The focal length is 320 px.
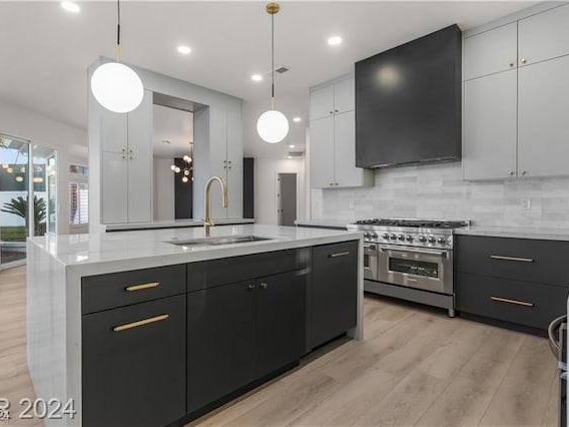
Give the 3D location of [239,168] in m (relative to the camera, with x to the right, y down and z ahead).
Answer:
(-0.72, -0.71, 5.03)

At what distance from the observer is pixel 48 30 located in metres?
3.02

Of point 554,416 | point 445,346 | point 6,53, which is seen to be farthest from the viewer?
point 6,53

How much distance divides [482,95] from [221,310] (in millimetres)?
3095

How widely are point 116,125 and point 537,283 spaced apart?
4476 mm

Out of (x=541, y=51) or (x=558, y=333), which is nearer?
(x=558, y=333)

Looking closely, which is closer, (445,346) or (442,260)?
(445,346)

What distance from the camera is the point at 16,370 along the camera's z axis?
2061mm

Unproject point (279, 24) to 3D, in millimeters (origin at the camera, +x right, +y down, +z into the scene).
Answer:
(-46, -1792, 3002)

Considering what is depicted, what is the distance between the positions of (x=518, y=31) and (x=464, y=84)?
0.55 meters

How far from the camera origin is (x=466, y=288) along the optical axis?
301 centimetres

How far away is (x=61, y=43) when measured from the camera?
3.26 m

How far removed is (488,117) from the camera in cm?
304

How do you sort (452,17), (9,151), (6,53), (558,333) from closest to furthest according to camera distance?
(558,333) < (452,17) < (6,53) < (9,151)

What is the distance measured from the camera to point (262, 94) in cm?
494

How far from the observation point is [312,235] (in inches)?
88.5

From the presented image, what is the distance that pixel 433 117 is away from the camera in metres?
3.22

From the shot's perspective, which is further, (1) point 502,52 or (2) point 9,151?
(2) point 9,151

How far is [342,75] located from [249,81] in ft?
4.12

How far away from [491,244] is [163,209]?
10.2 metres

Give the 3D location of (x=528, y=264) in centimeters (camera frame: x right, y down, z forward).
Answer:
(200, 42, 266)

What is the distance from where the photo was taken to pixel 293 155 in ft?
35.3

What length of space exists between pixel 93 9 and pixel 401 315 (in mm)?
3983
